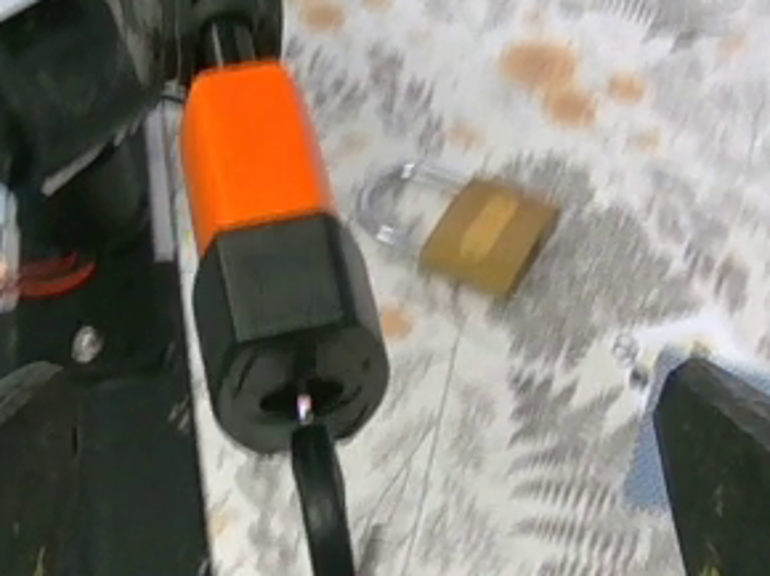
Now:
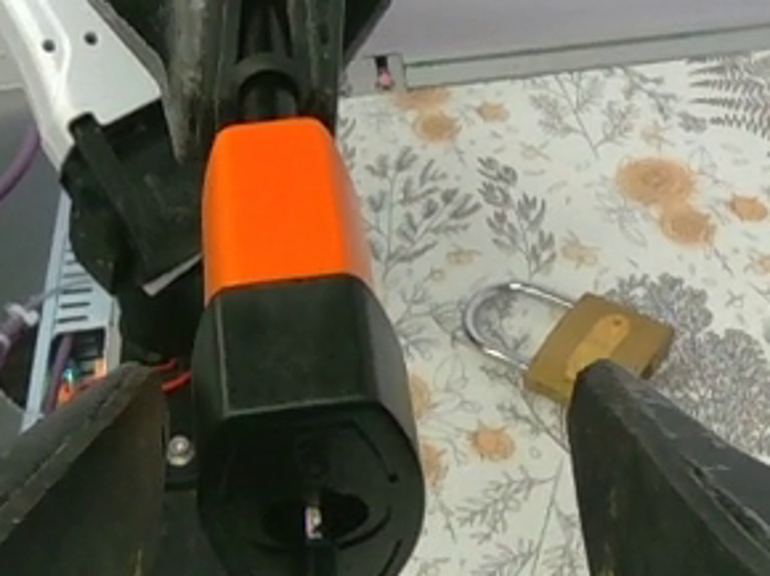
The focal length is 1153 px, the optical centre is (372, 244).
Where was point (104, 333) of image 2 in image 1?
[1, 231]
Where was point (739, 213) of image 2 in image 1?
[616, 95]
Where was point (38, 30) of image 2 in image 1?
out of view
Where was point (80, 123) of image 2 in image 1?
out of view
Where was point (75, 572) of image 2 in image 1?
on the gripper
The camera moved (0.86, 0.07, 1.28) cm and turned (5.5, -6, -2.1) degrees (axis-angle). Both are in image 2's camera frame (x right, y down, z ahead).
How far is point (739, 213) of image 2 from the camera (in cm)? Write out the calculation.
In image 1: (616, 95)
Lens distortion: small
Without the rotation = (616, 95) rotated by (-5.5, 6, 2.1) degrees = (747, 215)
Parallax in x = 747 - 739 = 8 px, too small to triangulate
Depth ≈ 64.9 cm
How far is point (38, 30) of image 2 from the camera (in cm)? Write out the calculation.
In image 1: out of view, so can't triangulate
Depth ≈ 49.5 cm
